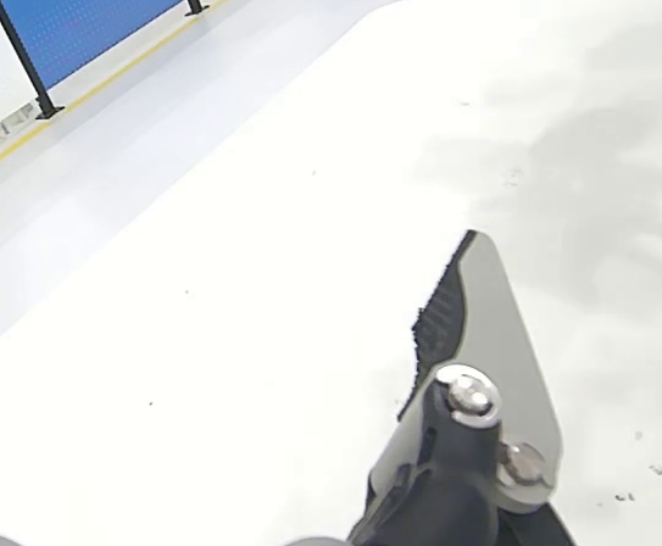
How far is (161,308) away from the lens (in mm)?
458

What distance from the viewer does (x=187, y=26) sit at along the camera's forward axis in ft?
11.49

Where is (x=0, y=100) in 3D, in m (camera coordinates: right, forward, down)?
(-1.643, 2.615, -0.874)

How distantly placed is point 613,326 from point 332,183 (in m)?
0.25

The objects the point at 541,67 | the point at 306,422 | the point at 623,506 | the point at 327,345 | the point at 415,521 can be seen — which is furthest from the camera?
the point at 541,67

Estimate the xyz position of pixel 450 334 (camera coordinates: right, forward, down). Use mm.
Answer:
(20, 114, 10)

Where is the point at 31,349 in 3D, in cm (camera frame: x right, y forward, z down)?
(-24.2, 44.9, 6.8)

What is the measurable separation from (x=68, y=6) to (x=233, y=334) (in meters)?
3.16

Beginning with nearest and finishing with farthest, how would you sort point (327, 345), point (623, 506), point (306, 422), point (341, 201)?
point (623, 506) → point (306, 422) → point (327, 345) → point (341, 201)

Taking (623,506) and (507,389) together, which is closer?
(507,389)

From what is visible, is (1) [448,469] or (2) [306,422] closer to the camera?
(1) [448,469]

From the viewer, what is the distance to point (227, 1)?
3673mm

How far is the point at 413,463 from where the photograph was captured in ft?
0.29

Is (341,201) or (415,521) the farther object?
(341,201)

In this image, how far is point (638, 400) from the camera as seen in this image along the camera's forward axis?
338mm

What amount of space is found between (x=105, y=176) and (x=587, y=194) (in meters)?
1.97

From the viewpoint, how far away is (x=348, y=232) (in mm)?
488

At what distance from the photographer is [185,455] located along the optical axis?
35.2 cm

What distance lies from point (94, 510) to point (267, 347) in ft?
0.49

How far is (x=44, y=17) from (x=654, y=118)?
3076mm

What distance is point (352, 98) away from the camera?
2.192 feet

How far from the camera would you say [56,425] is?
0.38 metres

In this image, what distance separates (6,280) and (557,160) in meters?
1.68
